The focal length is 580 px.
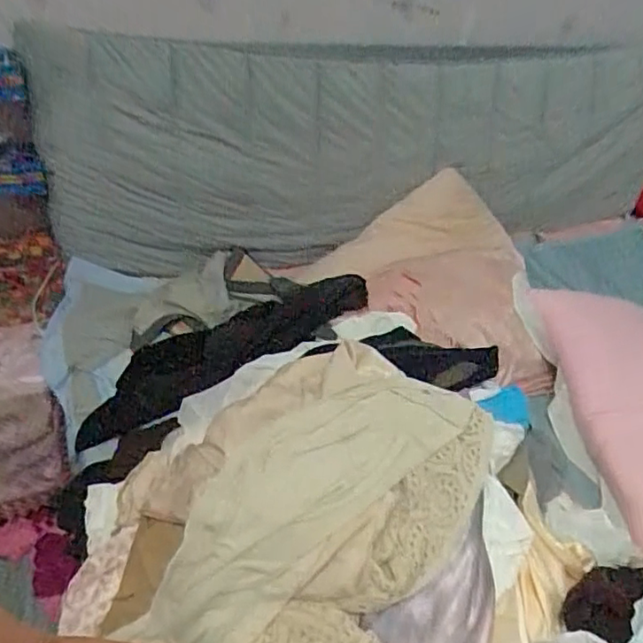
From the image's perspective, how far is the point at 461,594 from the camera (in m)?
0.695

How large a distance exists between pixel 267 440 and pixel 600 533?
1.871ft

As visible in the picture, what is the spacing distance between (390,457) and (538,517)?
0.815ft

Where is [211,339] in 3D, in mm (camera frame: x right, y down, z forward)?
(-235, 39, 1249)

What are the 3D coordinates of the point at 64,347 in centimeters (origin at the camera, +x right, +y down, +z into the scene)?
(-56.1, 5.8, 128.9)

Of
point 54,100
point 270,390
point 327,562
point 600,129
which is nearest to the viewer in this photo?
point 327,562

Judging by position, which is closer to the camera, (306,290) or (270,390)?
(270,390)

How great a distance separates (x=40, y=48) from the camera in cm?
117.1

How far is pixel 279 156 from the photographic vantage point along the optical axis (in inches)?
57.55

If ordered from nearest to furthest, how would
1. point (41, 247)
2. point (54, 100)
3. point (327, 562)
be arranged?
point (327, 562) → point (54, 100) → point (41, 247)

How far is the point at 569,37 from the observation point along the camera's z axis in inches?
64.44

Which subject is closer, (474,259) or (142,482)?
(142,482)

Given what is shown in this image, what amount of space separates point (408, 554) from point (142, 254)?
990 mm

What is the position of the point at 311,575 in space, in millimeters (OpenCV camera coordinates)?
(-13, 316, 715)

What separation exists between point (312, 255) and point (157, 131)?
0.515 meters

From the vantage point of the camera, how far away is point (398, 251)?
1.523m

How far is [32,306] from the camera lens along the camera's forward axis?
4.385 feet

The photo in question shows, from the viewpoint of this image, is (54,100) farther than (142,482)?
Yes

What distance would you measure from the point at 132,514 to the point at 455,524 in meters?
0.507

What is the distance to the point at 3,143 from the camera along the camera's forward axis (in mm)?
1233

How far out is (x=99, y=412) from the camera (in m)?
1.177

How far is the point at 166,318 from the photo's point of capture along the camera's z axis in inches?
50.28

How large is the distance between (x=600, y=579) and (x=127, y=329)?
3.303 feet
